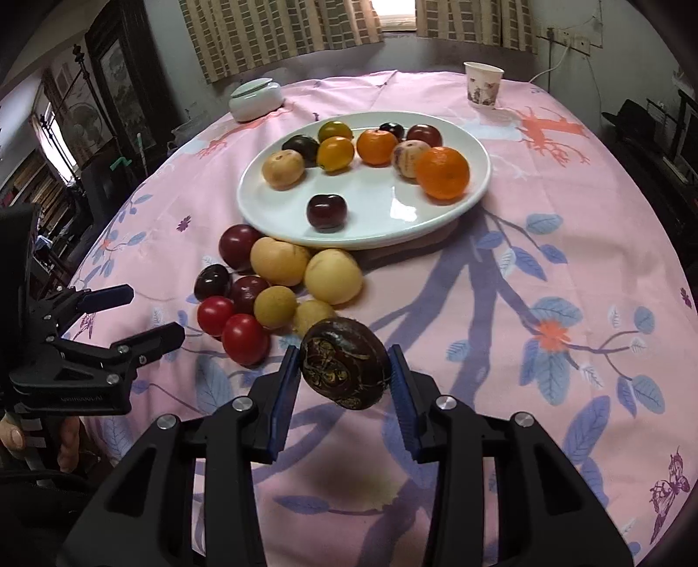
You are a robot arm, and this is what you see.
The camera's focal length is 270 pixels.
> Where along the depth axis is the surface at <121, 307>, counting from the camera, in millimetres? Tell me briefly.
About 232 millimetres from the camera.
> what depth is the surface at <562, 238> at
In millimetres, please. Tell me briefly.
I'd estimate 170 millimetres.
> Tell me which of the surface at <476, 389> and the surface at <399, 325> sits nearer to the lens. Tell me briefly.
The surface at <476, 389>.
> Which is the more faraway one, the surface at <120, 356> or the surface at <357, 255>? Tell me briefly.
That would be the surface at <357, 255>.
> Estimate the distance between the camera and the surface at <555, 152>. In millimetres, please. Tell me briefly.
239 millimetres or so.
